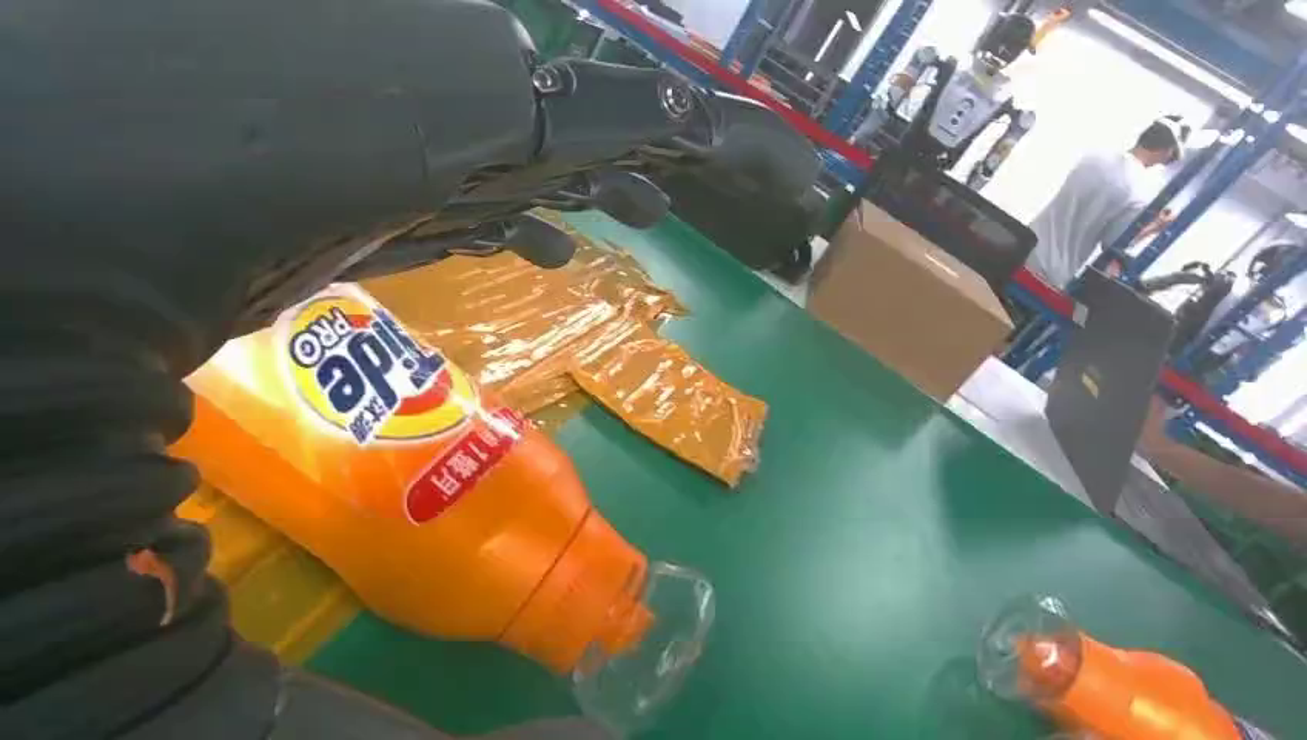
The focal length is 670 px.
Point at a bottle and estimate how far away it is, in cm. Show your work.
Pixel: (347, 435)
Edge pixels: (372, 609), (523, 418)
Span in pixels = √((523 − 372)² + (609 − 418)²) = 243 px
Real span ≈ 7.7 cm
Distance from the camera = focal length × real span / span in pixels = 670 × 7.7 / 243 = 21.2 cm
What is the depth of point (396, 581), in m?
0.201
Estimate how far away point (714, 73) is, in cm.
260.1
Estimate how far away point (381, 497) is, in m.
0.198
